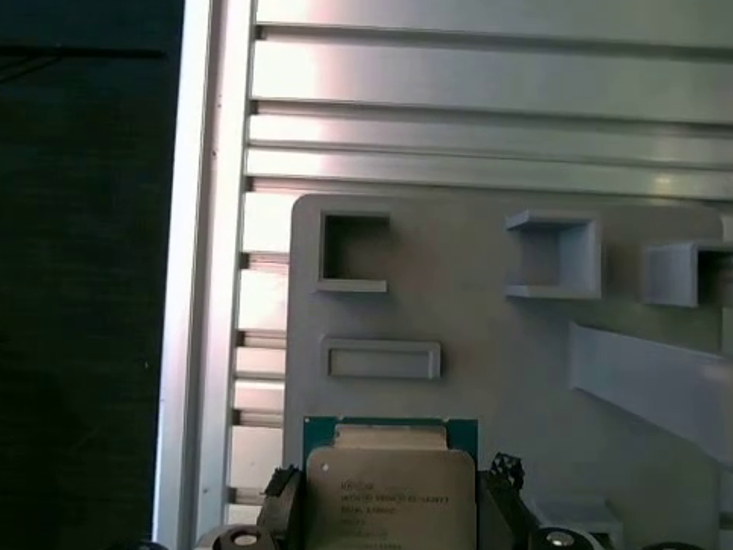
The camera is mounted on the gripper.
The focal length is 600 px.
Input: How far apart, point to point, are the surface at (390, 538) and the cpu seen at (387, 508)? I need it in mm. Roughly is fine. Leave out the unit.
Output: 8
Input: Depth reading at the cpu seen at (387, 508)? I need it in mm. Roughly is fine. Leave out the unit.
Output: 153
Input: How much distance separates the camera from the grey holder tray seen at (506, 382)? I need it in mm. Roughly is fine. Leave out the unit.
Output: 303
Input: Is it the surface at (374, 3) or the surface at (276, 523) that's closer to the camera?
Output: surface at (276, 523)
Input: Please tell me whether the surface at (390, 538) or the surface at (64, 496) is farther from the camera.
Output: surface at (64, 496)
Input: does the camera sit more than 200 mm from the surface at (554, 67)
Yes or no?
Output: Yes
